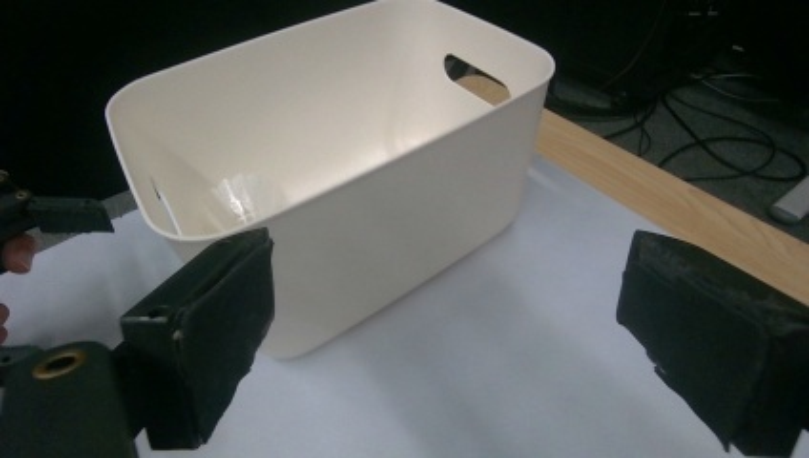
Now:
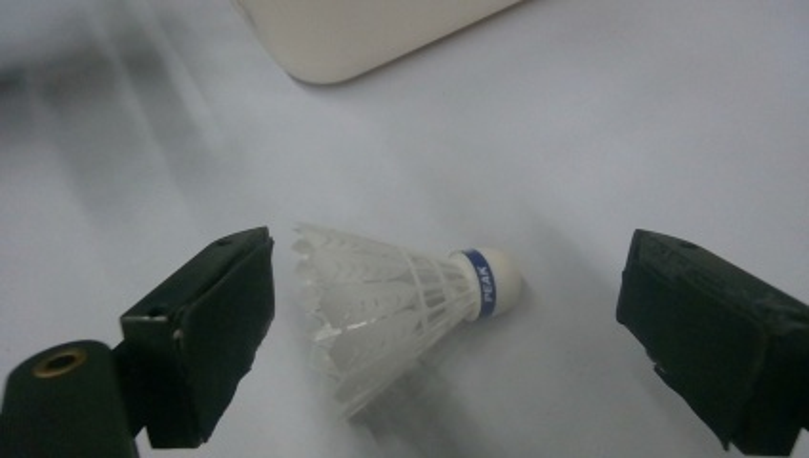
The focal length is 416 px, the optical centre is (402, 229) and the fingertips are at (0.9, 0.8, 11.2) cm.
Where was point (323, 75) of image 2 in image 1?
[295, 356]
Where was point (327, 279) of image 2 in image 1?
out of view
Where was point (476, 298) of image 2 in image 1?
out of view
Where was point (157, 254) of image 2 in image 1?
out of view
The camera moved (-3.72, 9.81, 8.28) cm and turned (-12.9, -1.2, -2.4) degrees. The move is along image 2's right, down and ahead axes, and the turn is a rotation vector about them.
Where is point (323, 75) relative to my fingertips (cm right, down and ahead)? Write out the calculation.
Same point in image 1: (295, 356)
Lens distortion: small
Corrected for the turn = (295, 356) rotated by (12.9, 1.2, 2.4) degrees = (305, 254)
Parallax in y = 254 - 75 = 179 px
Pixels from centre = 254 - 229 = 25 px
Depth = (focal length * move down - pixels from centre * move ahead) / parallax = (416 * 9.81 - 25 * 8.28) / 179 = (4080.96 - 207) / 179 = 3873.96 / 179 = 21.6 cm
Right of the camera = (x - centre x) * depth / focal length = (323 - 402) * 21.6 / 416 = -4.1 cm
Down from the camera = (y - centre y) * depth / focal length = (75 - 229) * 21.6 / 416 = -8.0 cm
From the fingertips = (right, down, depth) - fingertips = (-4.1, -8.0, 21.6) - (0.9, 0.8, 11.2) = (-5.0, -8.8, 10.4) cm
Between the fingers? no
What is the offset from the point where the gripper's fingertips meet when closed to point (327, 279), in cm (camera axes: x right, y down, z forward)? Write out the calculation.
Same point in image 1: out of view, so can't triangulate
Depth by eye: about 11.2 cm
Right of the camera = (x - centre x) * depth / focal length = (327 - 402) * 11.2 / 416 = -2.0 cm
Down from the camera = (y - centre y) * depth / focal length = (279 - 229) * 11.2 / 416 = 1.3 cm
From the fingertips = (right, down, depth) - fingertips = (-2.0, 1.3, 11.2) - (0.9, 0.8, 11.2) = (-2.9, 0.5, 0.0) cm
Between the fingers? maybe
